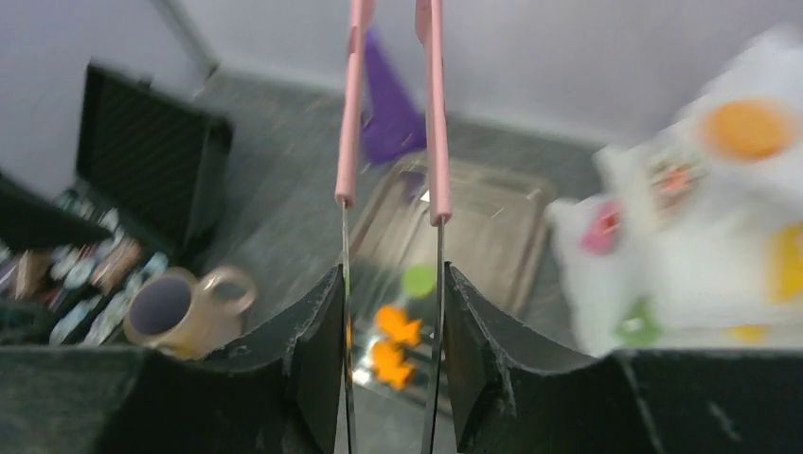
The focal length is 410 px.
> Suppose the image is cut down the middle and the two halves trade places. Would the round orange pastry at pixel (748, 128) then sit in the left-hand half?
yes
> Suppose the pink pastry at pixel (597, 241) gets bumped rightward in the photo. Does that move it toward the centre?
no
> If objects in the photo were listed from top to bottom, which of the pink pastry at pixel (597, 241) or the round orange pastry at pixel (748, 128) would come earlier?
the round orange pastry
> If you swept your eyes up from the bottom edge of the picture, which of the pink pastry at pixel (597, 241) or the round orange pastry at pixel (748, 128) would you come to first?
the pink pastry
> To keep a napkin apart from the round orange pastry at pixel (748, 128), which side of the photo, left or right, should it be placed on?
left
